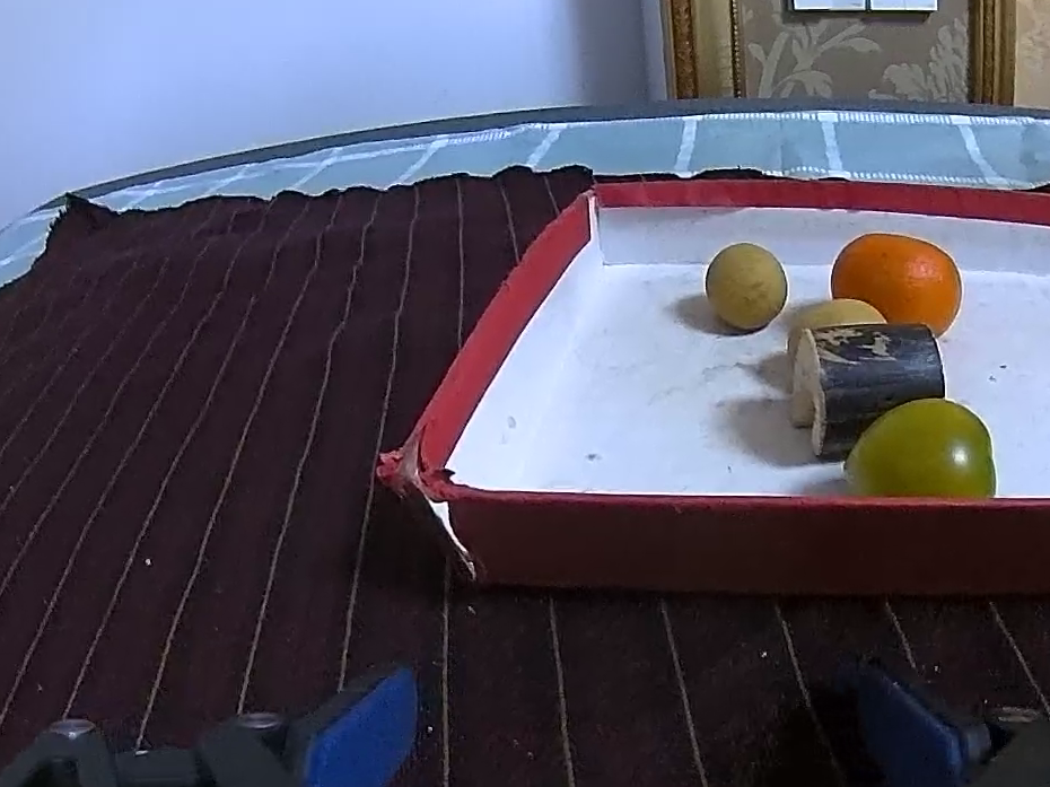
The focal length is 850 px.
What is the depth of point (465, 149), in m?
0.537
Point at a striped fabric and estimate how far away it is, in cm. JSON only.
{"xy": [116, 510], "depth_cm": 23.4}
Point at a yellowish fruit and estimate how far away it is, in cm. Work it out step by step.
Position in the image: (744, 281)
Endpoints: (715, 256), (774, 315)
Apparent size = √((774 - 715)² + (315 - 256)²) = 83 px
True size ≈ 2.8 cm
Depth = focal length × true size / apparent size = 850 × 2.8 / 83 = 28.7 cm
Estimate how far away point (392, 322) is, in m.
0.321
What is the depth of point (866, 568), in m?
0.174
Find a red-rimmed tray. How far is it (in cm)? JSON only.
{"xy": [593, 439], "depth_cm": 24.0}
